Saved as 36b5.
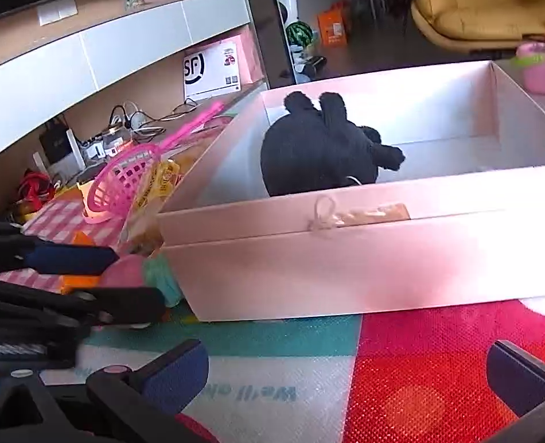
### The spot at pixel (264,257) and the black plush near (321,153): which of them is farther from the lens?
black plush near (321,153)

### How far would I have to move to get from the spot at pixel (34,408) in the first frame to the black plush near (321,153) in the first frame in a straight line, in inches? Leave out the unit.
8.0

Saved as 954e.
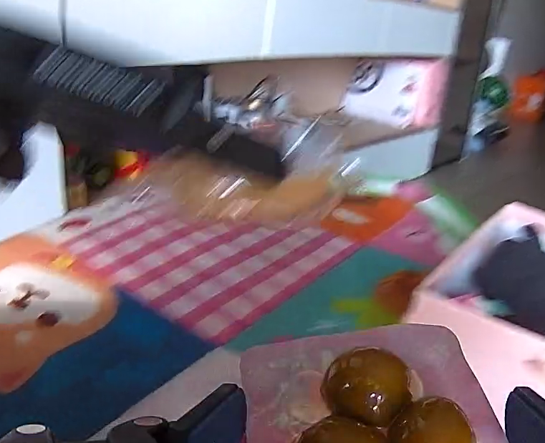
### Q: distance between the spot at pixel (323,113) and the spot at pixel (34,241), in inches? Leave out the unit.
69.3

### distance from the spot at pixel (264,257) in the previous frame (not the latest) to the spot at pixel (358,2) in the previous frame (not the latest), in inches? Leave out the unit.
207.5

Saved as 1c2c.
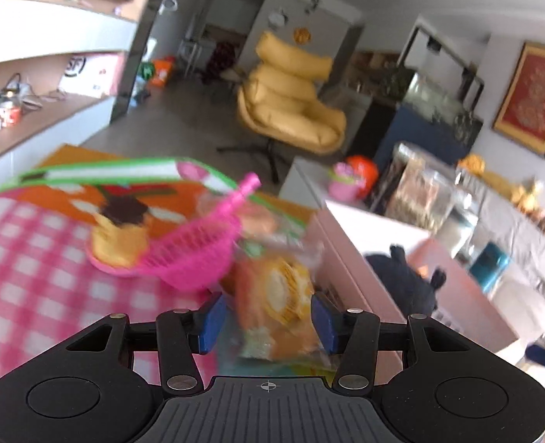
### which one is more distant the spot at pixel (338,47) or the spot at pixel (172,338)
spot at pixel (338,47)

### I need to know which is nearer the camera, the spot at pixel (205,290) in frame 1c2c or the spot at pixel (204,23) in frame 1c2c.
spot at pixel (205,290) in frame 1c2c

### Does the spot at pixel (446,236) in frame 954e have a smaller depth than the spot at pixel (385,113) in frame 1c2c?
Yes

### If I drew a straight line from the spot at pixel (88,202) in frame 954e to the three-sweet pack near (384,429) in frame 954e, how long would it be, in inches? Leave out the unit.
45.1

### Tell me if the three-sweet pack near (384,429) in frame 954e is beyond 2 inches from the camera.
Yes

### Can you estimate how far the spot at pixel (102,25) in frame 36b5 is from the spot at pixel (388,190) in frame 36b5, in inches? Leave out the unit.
52.1

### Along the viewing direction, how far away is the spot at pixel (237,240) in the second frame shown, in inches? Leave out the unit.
18.5

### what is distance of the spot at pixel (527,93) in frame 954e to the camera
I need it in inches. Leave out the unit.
147.2

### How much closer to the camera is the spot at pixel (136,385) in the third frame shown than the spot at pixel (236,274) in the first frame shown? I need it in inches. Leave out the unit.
5.7

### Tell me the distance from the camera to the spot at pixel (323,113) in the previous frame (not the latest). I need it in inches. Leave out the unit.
82.5

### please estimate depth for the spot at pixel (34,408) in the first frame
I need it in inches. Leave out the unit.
2.9

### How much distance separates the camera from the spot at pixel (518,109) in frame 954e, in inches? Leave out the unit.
146.5

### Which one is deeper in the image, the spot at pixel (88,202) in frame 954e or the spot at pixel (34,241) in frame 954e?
spot at pixel (88,202) in frame 954e

